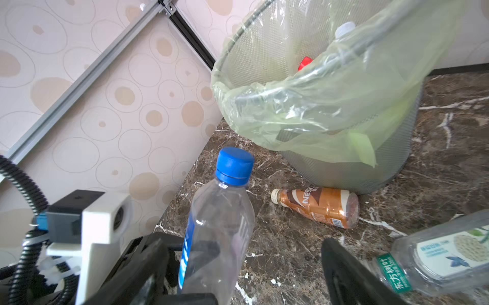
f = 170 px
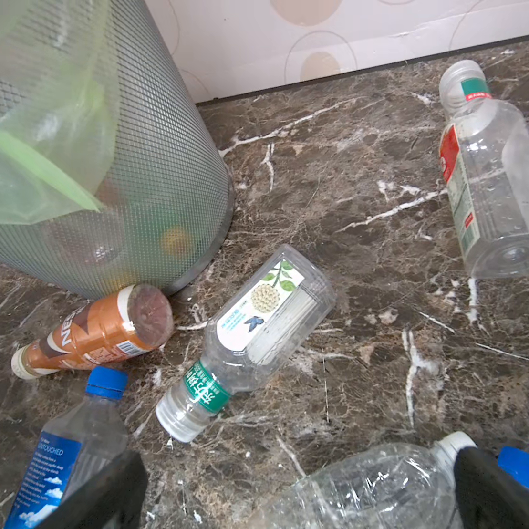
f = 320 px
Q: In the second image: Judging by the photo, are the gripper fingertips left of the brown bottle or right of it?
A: Right
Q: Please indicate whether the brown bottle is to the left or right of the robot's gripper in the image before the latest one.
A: Right
